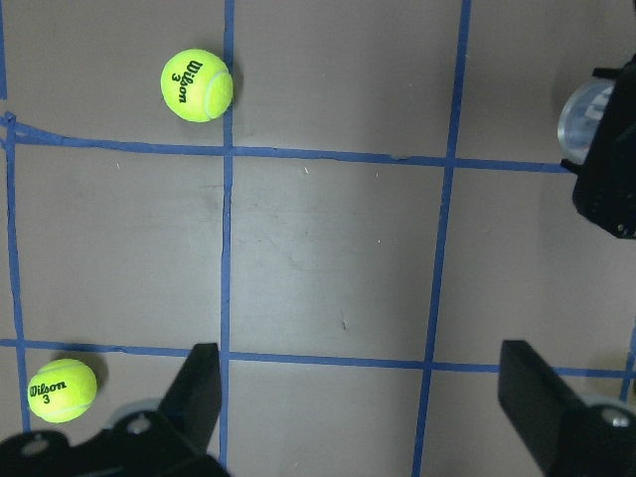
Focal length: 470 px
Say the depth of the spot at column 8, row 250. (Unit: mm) I'd estimate 519 millimetres.
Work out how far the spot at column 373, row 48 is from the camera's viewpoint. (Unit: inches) 18.8 inches from the camera.
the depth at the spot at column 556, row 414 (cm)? 10.8 centimetres.
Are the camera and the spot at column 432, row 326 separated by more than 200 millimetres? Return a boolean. True
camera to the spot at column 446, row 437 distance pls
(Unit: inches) Roughly 22.4 inches from the viewpoint.
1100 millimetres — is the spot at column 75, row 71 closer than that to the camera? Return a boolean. True
